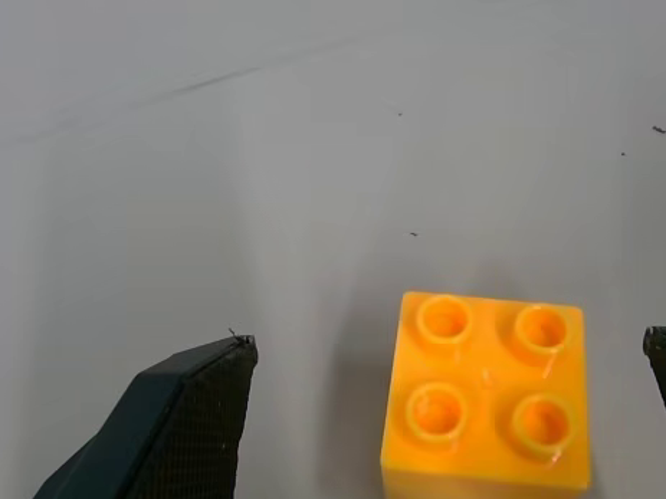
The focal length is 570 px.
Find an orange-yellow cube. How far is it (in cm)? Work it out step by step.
Position in the image: (486, 407)
Edges: (389, 403), (586, 422)
Span in the image = sqrt((586 - 389)^2 + (422 - 403)^2) = 198 px
Real span ≈ 3.3 cm
Distance from the camera = focal length * real span / span in the image = 570 * 3.3 / 198 = 9.5 cm
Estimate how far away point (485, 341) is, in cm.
9.9
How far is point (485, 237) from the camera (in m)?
0.14
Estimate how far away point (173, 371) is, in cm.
7.5
